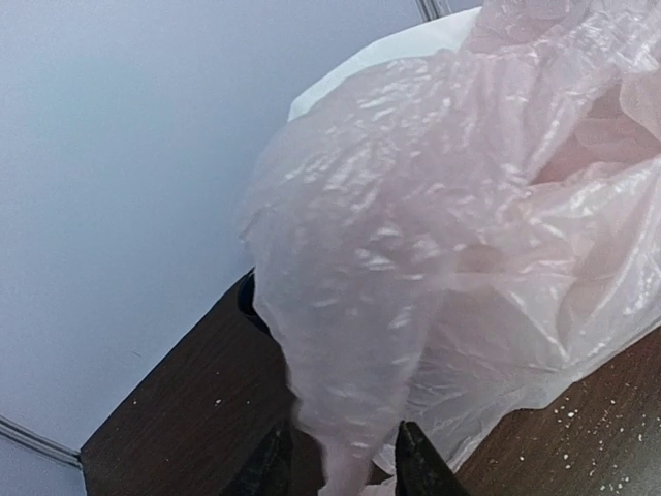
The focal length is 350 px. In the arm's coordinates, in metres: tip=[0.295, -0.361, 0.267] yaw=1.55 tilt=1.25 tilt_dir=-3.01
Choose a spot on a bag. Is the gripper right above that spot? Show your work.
Bag: at (452, 221)
Going straight down, the gripper lands at: (343, 439)
Error right in the picture ≈ 0.045 m
Error up in the picture ≈ 0.029 m
Picture right, in the arm's axes = (cos(yaw), sin(yaw)) = (cos(1.55), sin(1.55)) = (0.021, 1.000)
Picture up, in the arm's axes = (-sin(yaw), cos(yaw)) = (-1.000, 0.021)
Move = error right × picture right + error up × picture up = 0.045 × (0.021, 1.000) + 0.029 × (-1.000, 0.021) = (-0.028, 0.046) m
Target = tip + move = (0.295, -0.361) + (-0.028, 0.046) = (0.267, -0.315) m
Distance to move = √((-0.028)² + 0.046²) = 0.054 m
Lined up (within 0.02 m)? 0.054 ≥ 0.02, so no
